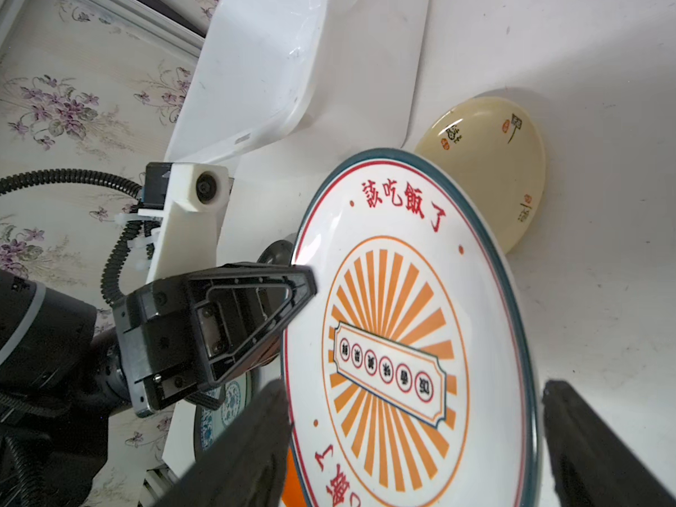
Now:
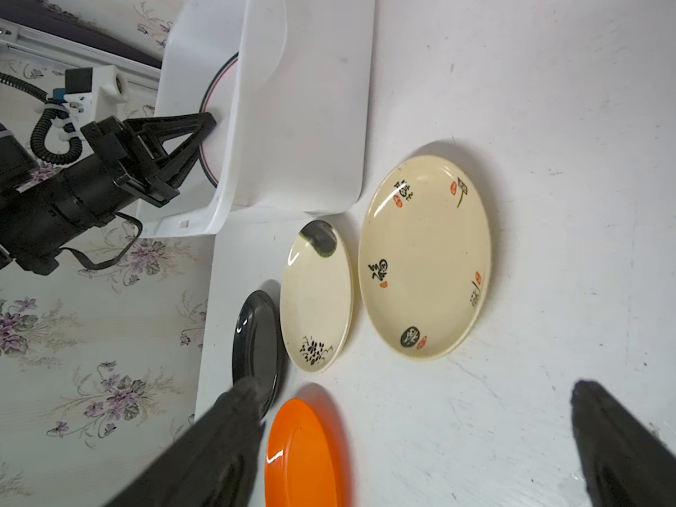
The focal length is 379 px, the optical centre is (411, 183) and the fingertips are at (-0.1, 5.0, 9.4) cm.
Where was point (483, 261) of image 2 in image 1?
[535, 186]
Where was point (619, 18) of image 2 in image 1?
out of view
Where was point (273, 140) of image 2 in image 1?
[344, 64]
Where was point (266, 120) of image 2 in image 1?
[341, 45]
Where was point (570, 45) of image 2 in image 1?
[626, 4]
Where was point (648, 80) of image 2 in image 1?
out of view
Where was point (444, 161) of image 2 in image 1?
[502, 99]
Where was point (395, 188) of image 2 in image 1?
[446, 129]
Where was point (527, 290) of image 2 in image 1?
[577, 206]
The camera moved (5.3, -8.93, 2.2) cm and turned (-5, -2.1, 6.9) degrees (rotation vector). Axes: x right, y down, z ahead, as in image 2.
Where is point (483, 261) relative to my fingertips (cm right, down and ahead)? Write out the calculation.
In image 1: (535, 186)
Lens distortion: small
Corrected for the turn = (535, 186) rotated by (5, 2.1, -6.9) degrees = (549, 137)
Parallax in y = 137 - 261 = -124 px
Pixels from centre = 137 - 183 = -46 px
Depth = (focal length · move down - pixels from centre · move ahead) / parallax = (379 · (-8.93) - (-46) · 2.2) / (-124) = (-3384.47 - (-101.2)) / (-124) = -3283.27 / (-124) = 26.5 cm
Right of the camera ≈ 5.0 cm
Down from the camera ≈ 5.1 cm
From the fingertips = (right, down, depth) - fingertips = (5.0, 5.1, 26.5) - (-0.1, 5.0, 9.4) = (5.1, 0.1, 17.1) cm
Between the fingers? no
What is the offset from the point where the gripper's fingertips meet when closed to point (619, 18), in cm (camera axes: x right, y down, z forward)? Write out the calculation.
In image 1: out of view, so can't triangulate
Depth ≈ 23.4 cm
Right of the camera ≈ 12.8 cm
Down from the camera ≈ -9.6 cm
From the fingertips = (right, down, depth) - fingertips = (12.8, -9.6, 23.4) - (-0.1, 5.0, 9.4) = (12.9, -14.6, 14.0) cm
Between the fingers? no
